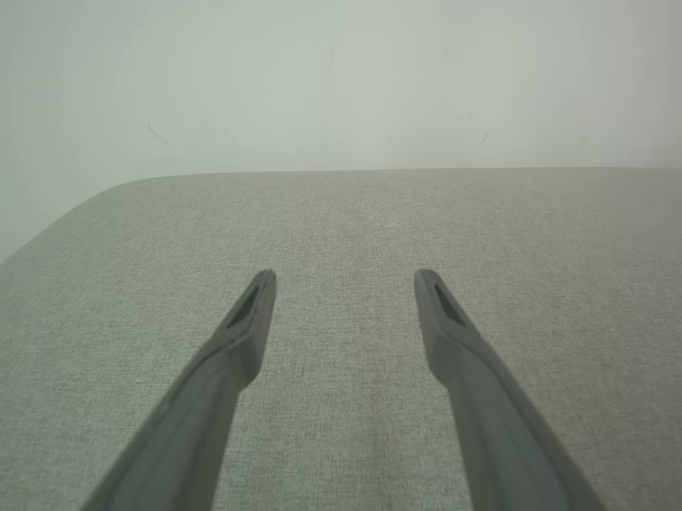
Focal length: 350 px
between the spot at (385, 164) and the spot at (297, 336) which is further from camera The spot at (385, 164), it's more distant.
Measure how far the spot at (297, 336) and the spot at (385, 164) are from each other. Roughly 49.8 cm in a straight line.
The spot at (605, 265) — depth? Roughly 26.2 cm from the viewpoint.
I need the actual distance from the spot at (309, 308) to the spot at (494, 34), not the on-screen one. 56.1 cm
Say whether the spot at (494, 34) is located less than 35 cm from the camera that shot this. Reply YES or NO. NO
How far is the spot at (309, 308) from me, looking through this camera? 23.6 cm.
